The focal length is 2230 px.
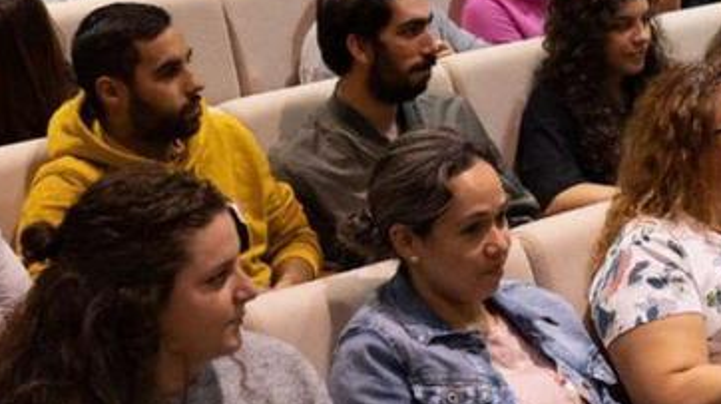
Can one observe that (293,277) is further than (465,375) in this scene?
Yes

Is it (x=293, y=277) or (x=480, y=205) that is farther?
(x=293, y=277)

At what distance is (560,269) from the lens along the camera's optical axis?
2671 millimetres

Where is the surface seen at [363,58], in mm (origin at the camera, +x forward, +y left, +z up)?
(3167, -4, 203)

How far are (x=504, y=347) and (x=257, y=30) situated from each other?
144cm

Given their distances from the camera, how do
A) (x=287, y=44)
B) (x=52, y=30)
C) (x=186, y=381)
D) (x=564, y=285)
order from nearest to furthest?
(x=186, y=381), (x=564, y=285), (x=52, y=30), (x=287, y=44)

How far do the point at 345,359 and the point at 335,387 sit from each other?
0.03 meters

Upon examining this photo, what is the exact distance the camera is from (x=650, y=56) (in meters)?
3.45

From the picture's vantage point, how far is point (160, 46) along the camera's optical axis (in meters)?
2.89

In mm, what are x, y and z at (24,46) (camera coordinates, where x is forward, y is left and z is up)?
(3184, 477, 221)

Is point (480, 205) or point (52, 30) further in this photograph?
point (52, 30)

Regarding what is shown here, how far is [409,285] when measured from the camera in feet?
7.92

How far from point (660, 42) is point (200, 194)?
1.56m

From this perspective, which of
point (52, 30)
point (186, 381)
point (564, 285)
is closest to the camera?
point (186, 381)

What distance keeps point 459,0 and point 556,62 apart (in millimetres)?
819

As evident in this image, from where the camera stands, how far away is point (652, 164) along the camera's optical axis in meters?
2.69

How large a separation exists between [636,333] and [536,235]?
20cm

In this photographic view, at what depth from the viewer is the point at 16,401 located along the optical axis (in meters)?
1.96

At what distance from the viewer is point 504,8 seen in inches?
159

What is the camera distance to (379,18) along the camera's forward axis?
3151 millimetres

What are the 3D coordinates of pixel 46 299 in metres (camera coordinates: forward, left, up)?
(2.02, 0.28, -0.09)

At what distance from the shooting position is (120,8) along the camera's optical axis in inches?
116

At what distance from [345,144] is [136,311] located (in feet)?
3.72
